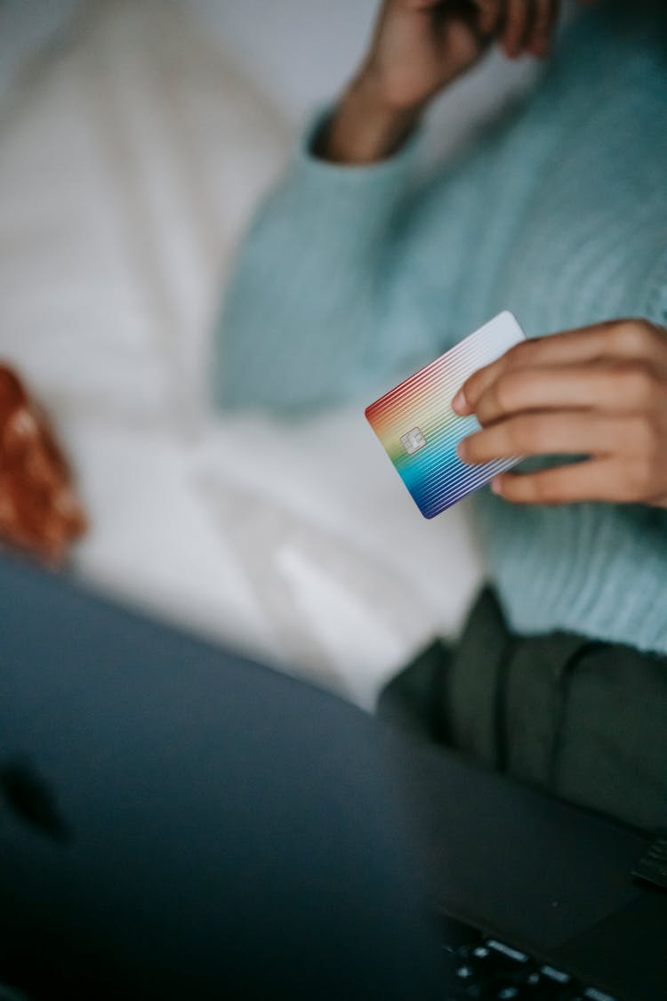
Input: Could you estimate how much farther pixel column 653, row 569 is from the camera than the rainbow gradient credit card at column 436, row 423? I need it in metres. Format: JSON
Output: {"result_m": 0.082}
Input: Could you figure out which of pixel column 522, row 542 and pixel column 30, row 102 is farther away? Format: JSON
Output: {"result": "pixel column 30, row 102"}
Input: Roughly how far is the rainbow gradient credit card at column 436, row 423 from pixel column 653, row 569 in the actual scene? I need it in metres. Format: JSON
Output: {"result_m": 0.156}
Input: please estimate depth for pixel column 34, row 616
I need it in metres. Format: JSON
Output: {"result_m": 0.507}
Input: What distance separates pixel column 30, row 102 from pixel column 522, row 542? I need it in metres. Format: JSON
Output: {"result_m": 0.406}
